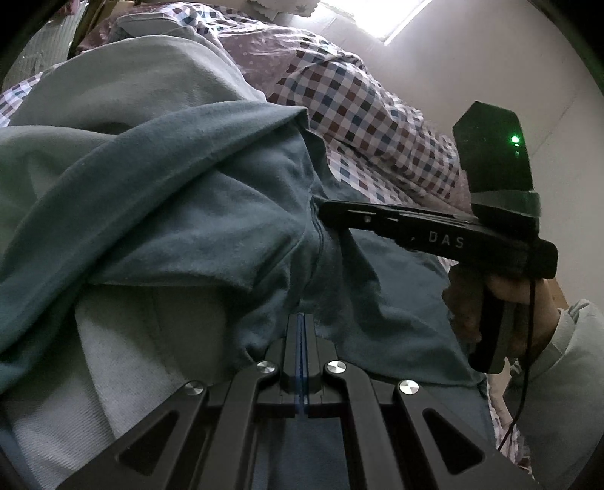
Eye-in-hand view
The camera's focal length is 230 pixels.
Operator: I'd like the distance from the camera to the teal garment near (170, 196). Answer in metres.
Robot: 0.09 metres
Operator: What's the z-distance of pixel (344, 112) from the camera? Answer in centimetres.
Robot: 48 centimetres
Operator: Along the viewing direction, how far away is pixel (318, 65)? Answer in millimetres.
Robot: 398 millimetres
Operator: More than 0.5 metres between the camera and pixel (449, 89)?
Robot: yes
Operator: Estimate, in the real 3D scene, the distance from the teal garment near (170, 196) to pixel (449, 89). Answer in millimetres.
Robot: 1306 millimetres
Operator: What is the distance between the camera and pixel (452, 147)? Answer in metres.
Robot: 0.64 metres
